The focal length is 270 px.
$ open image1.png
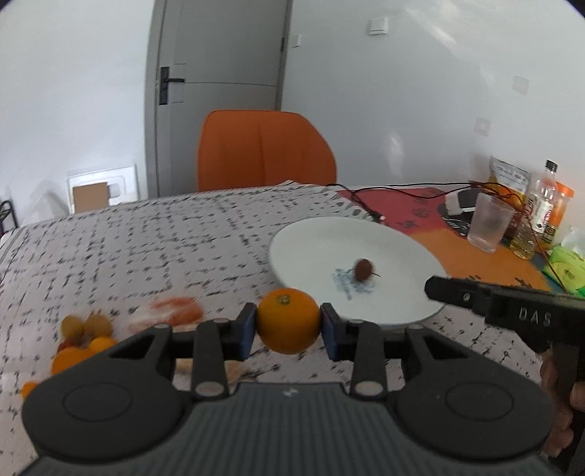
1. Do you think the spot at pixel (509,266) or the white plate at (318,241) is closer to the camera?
white plate at (318,241)
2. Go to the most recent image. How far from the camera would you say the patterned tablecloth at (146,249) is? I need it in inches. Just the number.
12.5
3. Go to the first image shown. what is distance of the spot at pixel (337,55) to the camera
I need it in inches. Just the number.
43.7
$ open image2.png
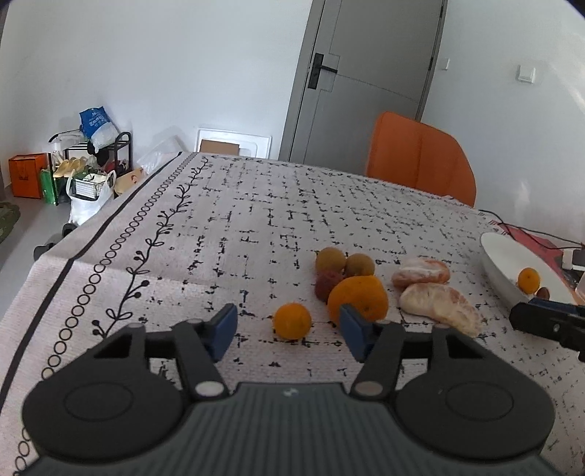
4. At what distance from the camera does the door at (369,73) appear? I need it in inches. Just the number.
55.5
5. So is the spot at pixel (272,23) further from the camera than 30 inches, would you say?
Yes.
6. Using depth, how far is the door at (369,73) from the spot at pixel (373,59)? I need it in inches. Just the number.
4.0
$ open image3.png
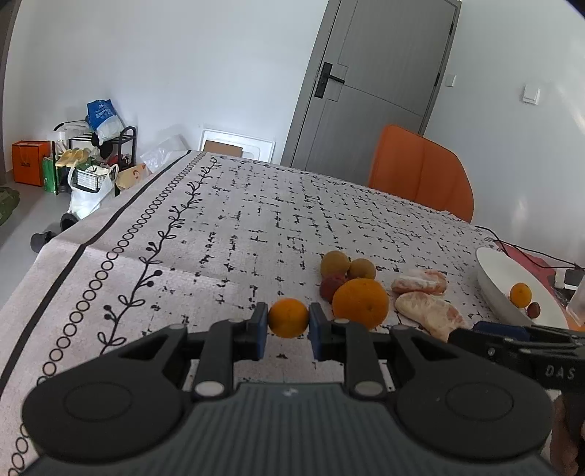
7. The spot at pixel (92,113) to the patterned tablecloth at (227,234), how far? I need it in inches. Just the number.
65.4
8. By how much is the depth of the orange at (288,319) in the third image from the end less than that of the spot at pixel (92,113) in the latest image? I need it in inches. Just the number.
41.5
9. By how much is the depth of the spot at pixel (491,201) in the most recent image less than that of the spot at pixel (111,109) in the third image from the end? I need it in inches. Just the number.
6.7
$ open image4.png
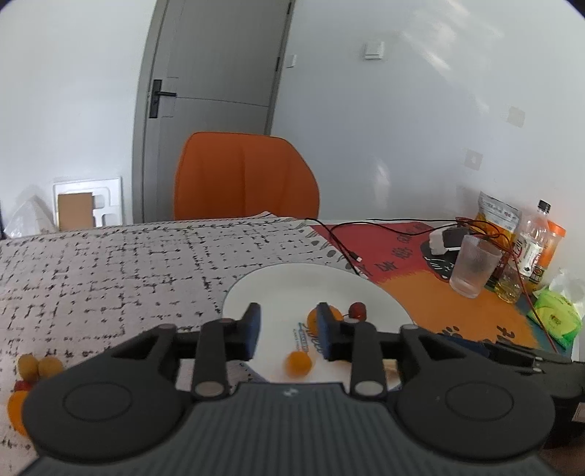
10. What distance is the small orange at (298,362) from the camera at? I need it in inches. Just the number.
8.9
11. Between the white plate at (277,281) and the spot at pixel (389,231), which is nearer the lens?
white plate at (277,281)
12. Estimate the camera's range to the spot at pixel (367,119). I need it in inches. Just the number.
39.9
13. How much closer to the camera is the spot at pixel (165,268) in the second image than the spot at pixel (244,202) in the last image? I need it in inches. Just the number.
24.7
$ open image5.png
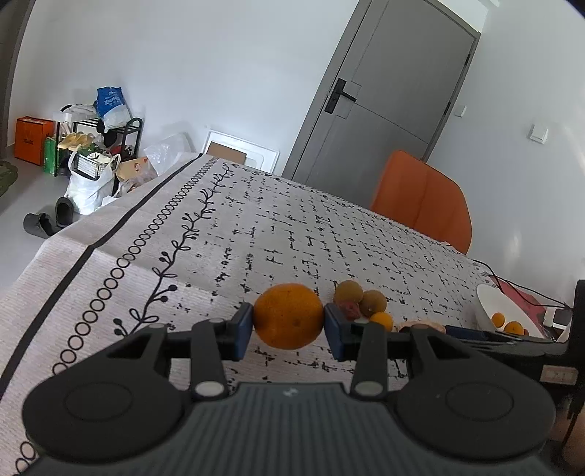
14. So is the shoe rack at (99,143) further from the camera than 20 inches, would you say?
Yes.
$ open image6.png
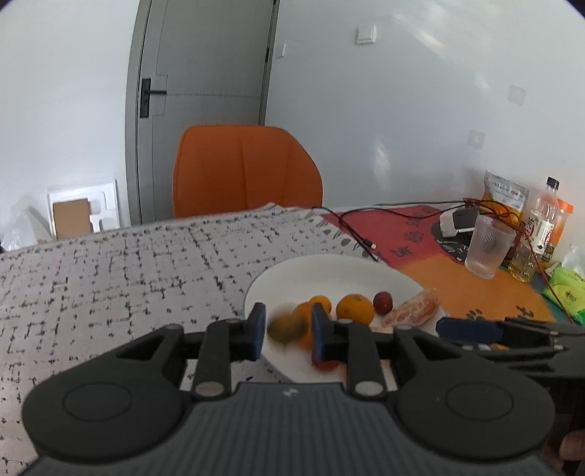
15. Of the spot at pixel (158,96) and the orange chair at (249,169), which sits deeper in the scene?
spot at pixel (158,96)
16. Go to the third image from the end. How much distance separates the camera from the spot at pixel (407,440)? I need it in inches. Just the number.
1.6
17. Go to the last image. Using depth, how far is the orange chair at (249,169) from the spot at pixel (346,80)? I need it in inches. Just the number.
25.5
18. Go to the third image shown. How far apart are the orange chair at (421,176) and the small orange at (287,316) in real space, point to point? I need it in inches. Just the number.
34.7
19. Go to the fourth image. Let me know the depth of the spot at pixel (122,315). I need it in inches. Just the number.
9.9
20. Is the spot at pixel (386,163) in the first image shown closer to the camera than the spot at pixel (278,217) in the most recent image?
No.
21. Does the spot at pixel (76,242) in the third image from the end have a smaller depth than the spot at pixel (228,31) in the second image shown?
Yes.
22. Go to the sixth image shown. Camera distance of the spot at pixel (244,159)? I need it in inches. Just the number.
30.7
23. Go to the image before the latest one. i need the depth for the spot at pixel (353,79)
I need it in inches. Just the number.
55.9
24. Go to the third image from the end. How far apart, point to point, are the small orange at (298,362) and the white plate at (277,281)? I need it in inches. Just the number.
4.7
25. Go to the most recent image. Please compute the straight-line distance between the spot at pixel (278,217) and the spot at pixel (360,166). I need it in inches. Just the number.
26.7
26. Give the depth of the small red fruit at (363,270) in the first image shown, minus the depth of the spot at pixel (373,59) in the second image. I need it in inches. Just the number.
-41.6
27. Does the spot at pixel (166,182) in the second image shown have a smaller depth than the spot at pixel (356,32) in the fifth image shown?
Yes.
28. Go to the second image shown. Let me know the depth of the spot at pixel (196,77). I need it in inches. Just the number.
53.3
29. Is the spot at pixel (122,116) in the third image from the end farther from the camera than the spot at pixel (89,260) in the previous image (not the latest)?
Yes.
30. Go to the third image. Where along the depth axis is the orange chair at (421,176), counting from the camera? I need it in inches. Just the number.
33.0
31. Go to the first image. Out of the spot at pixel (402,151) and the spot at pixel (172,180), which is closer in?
spot at pixel (402,151)
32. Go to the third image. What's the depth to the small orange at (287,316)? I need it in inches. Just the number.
5.1
